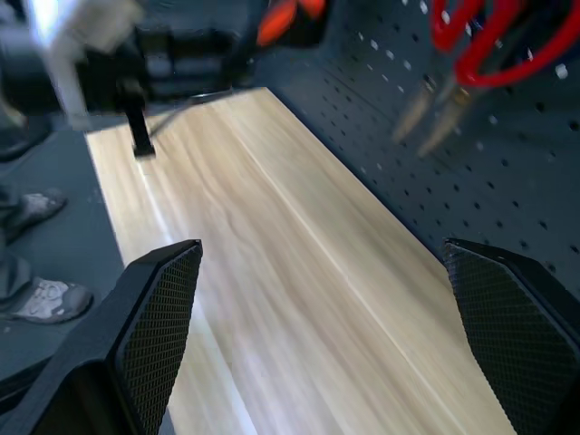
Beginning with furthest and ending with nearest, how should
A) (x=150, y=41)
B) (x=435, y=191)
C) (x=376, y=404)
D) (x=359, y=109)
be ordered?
1. (x=359, y=109)
2. (x=435, y=191)
3. (x=376, y=404)
4. (x=150, y=41)

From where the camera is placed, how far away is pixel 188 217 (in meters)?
0.412

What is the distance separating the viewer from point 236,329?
324 millimetres

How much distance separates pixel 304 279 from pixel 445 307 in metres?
0.136

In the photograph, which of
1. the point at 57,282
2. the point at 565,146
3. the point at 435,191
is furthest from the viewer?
the point at 57,282

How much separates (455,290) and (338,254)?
0.283 m

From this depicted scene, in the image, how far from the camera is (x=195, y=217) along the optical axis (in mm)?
412

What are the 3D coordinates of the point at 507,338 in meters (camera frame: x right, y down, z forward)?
(0.047, 0.026, 0.074)

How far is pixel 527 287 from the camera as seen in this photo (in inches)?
2.75

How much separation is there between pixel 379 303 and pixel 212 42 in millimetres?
264

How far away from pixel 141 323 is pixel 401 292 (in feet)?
1.055

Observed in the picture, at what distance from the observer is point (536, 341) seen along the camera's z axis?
0.066 metres

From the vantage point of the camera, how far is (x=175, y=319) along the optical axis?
8.3 cm

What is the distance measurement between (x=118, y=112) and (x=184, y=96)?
0.040 m

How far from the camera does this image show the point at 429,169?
1.131ft

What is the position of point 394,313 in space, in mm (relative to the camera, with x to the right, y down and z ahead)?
(102, 90, 335)

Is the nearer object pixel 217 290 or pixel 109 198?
pixel 217 290

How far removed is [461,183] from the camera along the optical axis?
31.4cm

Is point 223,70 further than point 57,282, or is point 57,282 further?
point 57,282

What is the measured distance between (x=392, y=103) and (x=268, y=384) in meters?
0.285

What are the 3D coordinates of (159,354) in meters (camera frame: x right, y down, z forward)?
(-0.026, 0.028, 0.073)

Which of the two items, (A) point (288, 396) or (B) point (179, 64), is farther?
(A) point (288, 396)

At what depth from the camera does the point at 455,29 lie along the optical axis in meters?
0.210
